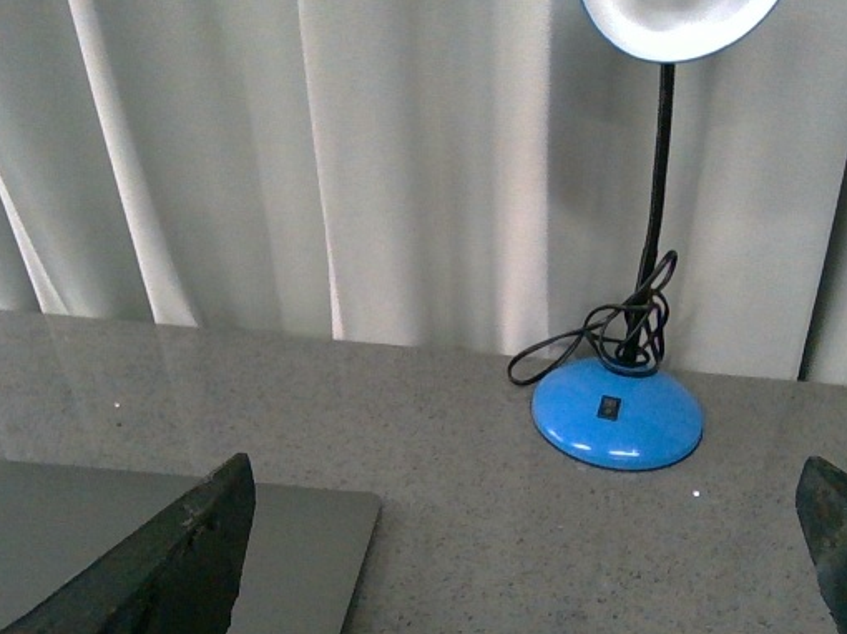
What distance separates the laptop at 284,566 from the camera (centimetres)? Round it. Digits only.
41
In tool terms, how much left/right and up/down until the tool tip points at the laptop at 284,566 (centimetres)? Round it. Digits only. Positive means right and up.
[-12, -27]
